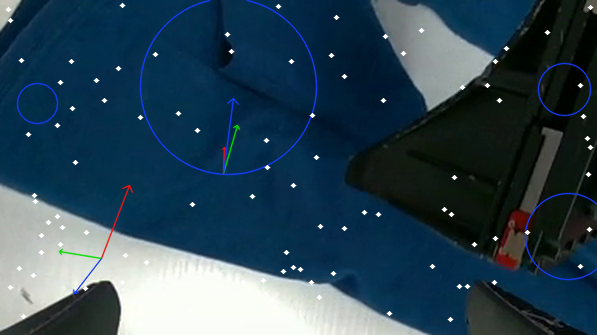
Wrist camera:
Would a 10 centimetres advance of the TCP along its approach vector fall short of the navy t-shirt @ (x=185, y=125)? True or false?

true

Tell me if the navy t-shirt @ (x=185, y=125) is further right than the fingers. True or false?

false

